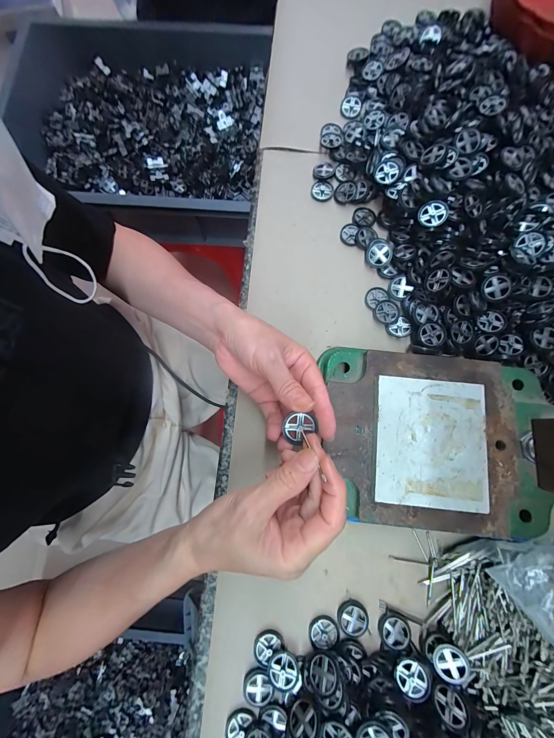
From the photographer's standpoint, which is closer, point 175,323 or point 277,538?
point 277,538

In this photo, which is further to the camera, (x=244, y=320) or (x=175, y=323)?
(x=175, y=323)

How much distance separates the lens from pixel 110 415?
0.345 m

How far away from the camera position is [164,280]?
28.9cm

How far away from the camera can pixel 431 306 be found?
294 mm

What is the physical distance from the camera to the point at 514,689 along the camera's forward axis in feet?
0.762

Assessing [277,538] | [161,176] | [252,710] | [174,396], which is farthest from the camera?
[161,176]

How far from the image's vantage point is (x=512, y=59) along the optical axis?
335 mm

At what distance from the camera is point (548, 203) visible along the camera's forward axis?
0.999 ft

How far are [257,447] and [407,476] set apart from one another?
5.63 inches

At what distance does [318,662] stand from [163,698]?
696mm

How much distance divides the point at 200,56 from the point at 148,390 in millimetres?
704

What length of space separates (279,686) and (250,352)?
0.944 ft

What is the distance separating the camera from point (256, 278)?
32.7 cm

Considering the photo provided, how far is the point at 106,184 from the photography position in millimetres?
531

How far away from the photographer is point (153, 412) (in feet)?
1.304

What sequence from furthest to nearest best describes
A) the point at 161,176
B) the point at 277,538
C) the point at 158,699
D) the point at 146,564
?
1. the point at 158,699
2. the point at 161,176
3. the point at 146,564
4. the point at 277,538

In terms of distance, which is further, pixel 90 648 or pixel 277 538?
pixel 90 648

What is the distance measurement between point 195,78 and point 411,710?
0.985 meters

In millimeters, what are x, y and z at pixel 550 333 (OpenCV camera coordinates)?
(271, -35, 279)

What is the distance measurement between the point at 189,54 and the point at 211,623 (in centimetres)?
95.1

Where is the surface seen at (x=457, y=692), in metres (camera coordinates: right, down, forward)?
(0.151, 0.272, 0.238)

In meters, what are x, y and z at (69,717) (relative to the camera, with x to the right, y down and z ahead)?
(-0.493, 0.827, 0.668)
